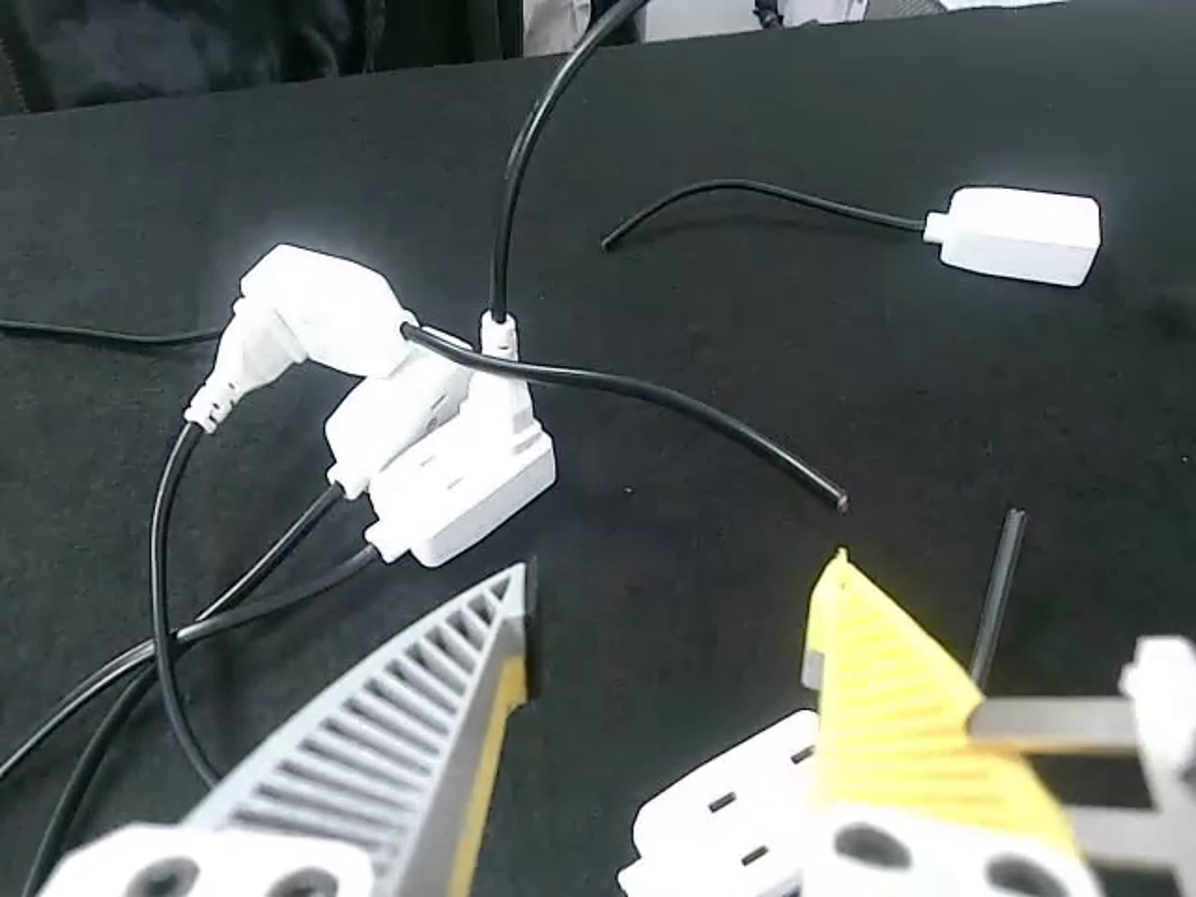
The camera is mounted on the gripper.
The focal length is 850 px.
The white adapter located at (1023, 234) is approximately 32 mm in width.
